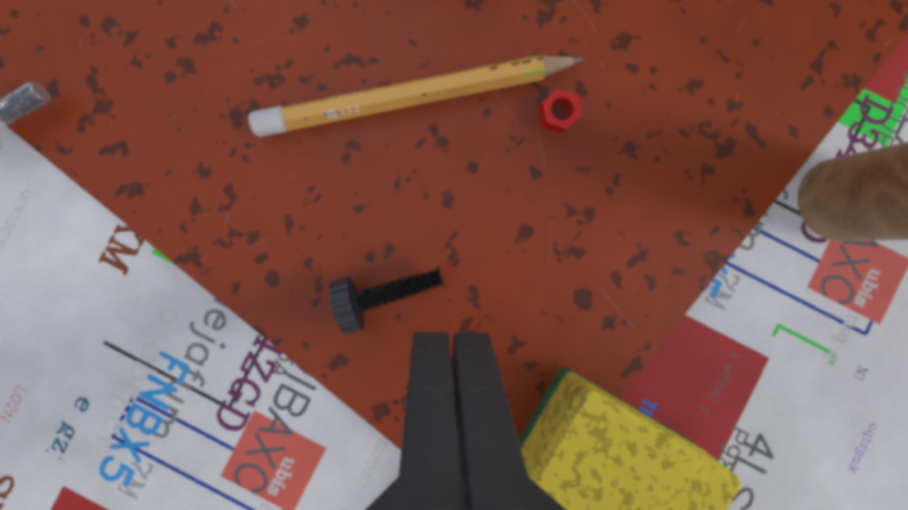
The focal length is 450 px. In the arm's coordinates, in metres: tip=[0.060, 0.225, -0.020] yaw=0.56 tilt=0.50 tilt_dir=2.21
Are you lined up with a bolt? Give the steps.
Bolt: pixel (357, 303)
Spot straight below the gripper: (446, 324)
Gap right in the picture ~ -0.031 m
Gap up in the picture ~ 0.009 m
Picture right, in the arm's axes = (cos(yaw), sin(yaw)) = (cos(0.56), sin(0.56)) = (0.847, 0.531)
Picture up, in the arm's axes = (-sin(yaw), cos(yaw)) = (-0.531, 0.847)
Move = gap right * picture right + gap up * picture up = -0.031 * (0.847, 0.531) + 0.009 * (-0.531, 0.847) = (-0.031, -0.009) m
New position = tip + move = (0.060, 0.225) + (-0.031, -0.009) = (0.029, 0.216) m
Length of the move = sqrt((-0.031)**2 + (-0.009)**2) = 0.032 m
Lined up (within 0.02 m)? 0.032 >= 0.02, so no
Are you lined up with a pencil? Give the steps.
Pencil: pixel (406, 94)
Spot straight below the gripper: (446, 324)
Gap right in the picture ~ -0.017 m
Gap up in the picture ~ 0.082 m
Picture right, in the arm's axes = (cos(yaw), sin(yaw)) = (cos(0.56), sin(0.56)) = (0.847, 0.531)
Picture up, in the arm's axes = (-sin(yaw), cos(yaw)) = (-0.531, 0.847)
Move = gap right * picture right + gap up * picture up = -0.017 * (0.847, 0.531) + 0.082 * (-0.531, 0.847) = (-0.058, 0.060) m
New position = tip + move = (0.060, 0.225) + (-0.058, 0.060) = (0.002, 0.285) m
Length of the move = sqrt((-0.058)**2 + 0.060**2) = 0.083 m
Lined up (within 0.02 m)? 0.083 >= 0.02, so no
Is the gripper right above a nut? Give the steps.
Nut: pixel (564, 100)
Spot straight below the gripper: (446, 324)
Gap right in the picture ~ 0.040 m
Gap up in the picture ~ 0.083 m
Picture right, in the arm's axes = (cos(yaw), sin(yaw)) = (cos(0.56), sin(0.56)) = (0.847, 0.531)
Picture up, in the arm's axes = (-sin(yaw), cos(yaw)) = (-0.531, 0.847)
Move = gap right * picture right + gap up * picture up = 0.040 * (0.847, 0.531) + 0.083 * (-0.531, 0.847) = (-0.010, 0.092) m
New position = tip + move = (0.060, 0.225) + (-0.010, 0.092) = (0.050, 0.317) m
Length of the move = sqrt((-0.010)**2 + 0.092**2) = 0.093 m
Lined up (within 0.02 m)? 0.093 >= 0.02, so no
